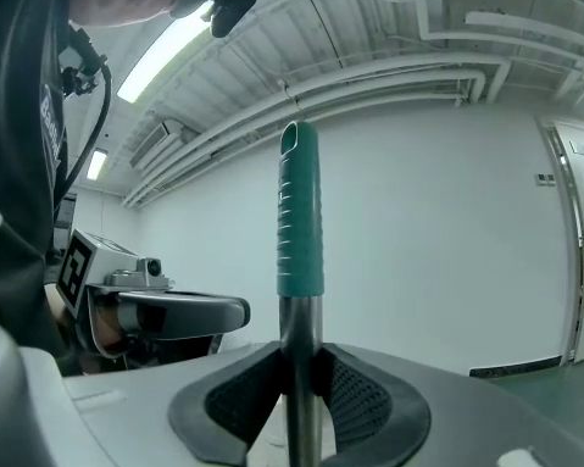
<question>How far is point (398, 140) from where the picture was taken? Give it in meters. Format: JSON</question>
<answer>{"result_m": 1.264}</answer>
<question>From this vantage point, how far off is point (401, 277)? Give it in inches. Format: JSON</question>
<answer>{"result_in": 44.0}</answer>
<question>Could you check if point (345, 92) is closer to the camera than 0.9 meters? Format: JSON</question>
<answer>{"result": false}</answer>
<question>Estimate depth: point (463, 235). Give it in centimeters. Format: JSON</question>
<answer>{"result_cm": 94.6}</answer>
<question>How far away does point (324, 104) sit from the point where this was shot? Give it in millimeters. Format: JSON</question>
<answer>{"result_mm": 1446}</answer>
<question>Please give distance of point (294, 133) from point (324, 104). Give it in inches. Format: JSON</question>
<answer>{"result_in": 68.7}</answer>
